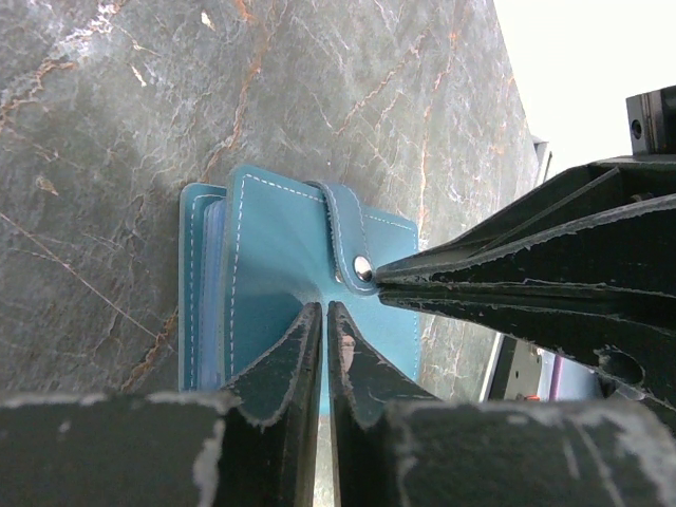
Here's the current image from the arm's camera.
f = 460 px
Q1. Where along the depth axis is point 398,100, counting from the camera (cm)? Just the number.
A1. 23.2

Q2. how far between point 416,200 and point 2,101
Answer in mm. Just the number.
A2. 186

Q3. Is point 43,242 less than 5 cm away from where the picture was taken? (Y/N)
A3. N

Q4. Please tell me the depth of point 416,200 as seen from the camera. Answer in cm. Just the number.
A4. 24.3

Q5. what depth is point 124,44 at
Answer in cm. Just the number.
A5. 11.8

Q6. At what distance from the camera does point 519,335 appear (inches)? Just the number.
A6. 4.8

